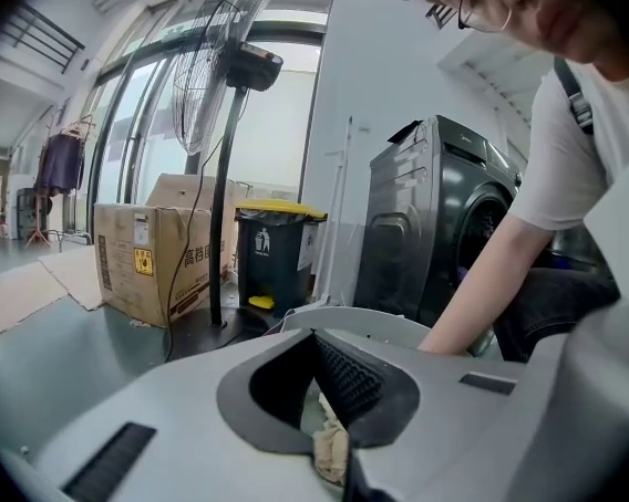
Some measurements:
The distance of the fan stand at 218,204 from the bin at 276,260 is about 34.9 cm.
In this image, the depth of point 402,225 is roughly 51.9 cm.
The camera sees the dark grey washing machine at 441,218 at a depth of 36.7 cm.
